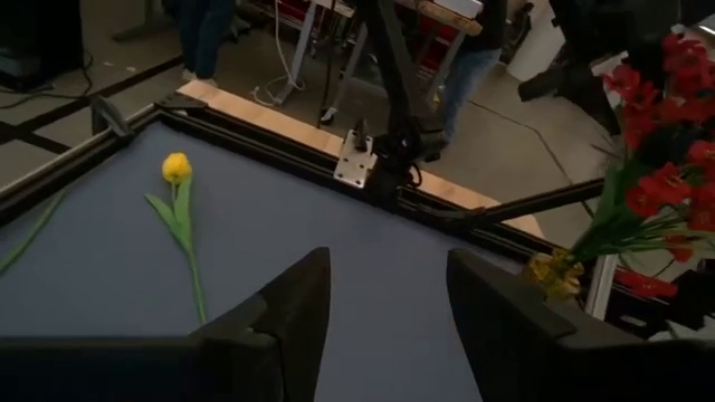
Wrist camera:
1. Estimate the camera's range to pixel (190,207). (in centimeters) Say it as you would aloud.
Forty-five centimetres
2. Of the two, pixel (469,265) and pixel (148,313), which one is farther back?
Pixel (148,313)
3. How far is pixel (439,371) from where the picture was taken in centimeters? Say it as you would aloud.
Forty centimetres
